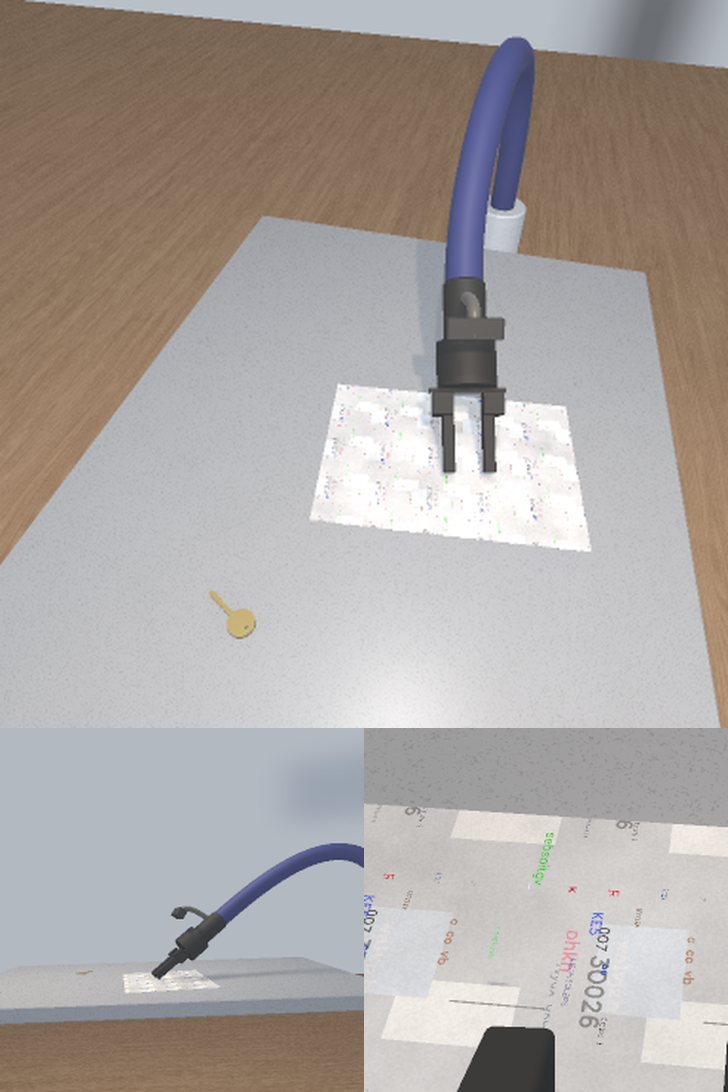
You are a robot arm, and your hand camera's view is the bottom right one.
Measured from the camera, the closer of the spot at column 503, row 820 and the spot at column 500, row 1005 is the spot at column 500, row 1005.
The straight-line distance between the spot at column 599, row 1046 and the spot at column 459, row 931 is 5 cm.
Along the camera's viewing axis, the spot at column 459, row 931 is 19 cm out.
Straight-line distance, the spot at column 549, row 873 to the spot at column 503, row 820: 2 cm.
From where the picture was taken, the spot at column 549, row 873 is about 20 cm away.
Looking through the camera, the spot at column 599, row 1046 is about 17 cm away.
